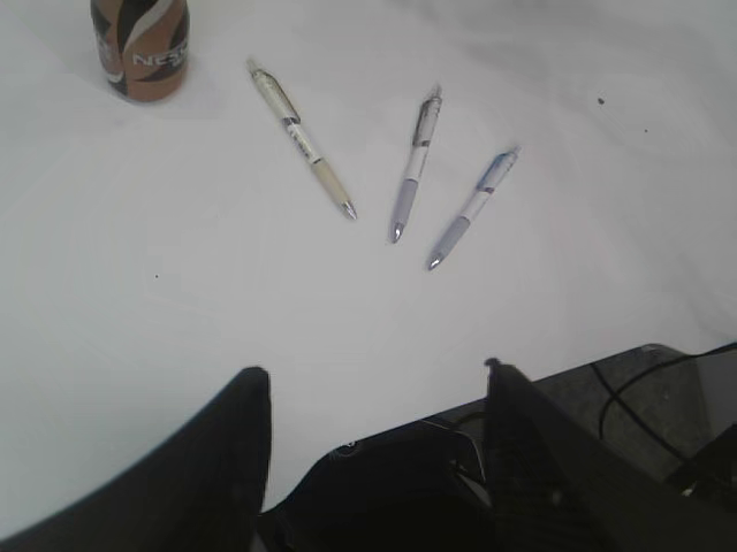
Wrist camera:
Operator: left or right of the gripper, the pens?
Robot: right
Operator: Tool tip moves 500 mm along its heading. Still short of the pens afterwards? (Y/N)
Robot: N
